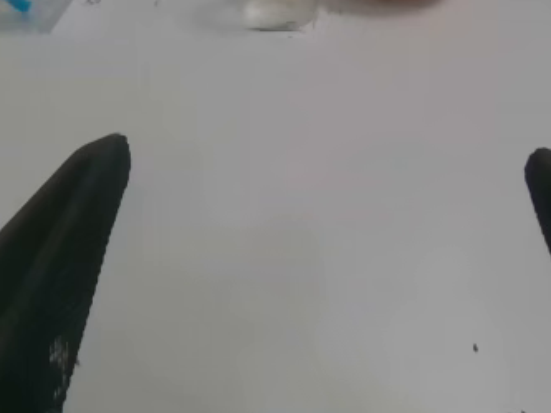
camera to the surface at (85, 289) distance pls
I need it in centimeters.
9.6 cm.
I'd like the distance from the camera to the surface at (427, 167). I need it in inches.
13.3 in.
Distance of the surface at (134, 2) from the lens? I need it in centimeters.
51.2 cm.
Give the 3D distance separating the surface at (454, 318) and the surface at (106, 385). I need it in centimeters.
16.2 cm.
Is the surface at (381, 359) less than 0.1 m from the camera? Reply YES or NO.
NO.
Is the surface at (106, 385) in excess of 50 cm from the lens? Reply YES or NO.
NO.
